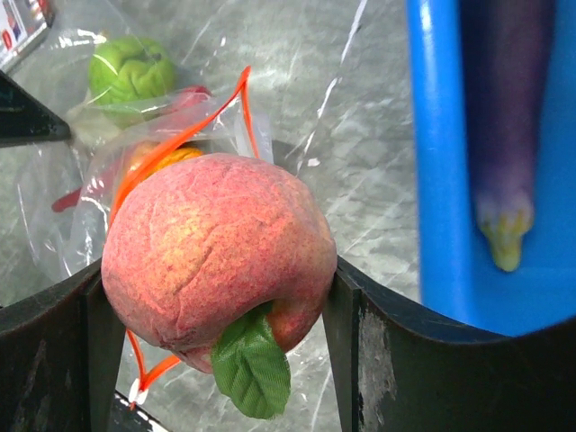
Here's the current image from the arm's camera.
Which would a vertical shutter slit moving right-to-left across the frame expose first, the green ball or the peach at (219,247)?
The peach.
With y measured upward from the image's bottom edge, which of the green ball or the peach comes first when sorting by y descending?
The green ball.
Suppose the peach slid a tiny bit right within the picture. Would its on-screen distance from the green ball grow?
Yes.
If this image loads line by line from the top down, which of the green ball or the peach appears on screen first?
The green ball.
Imagine walking toward the camera from a point far beyond both objects along its line of sight. Which would you reach second, the green ball or the peach?
The peach.
Turning the photo upside down by flipping it top to bottom, on which side would the blue bin at (561,285) appear, right or left?
Right.
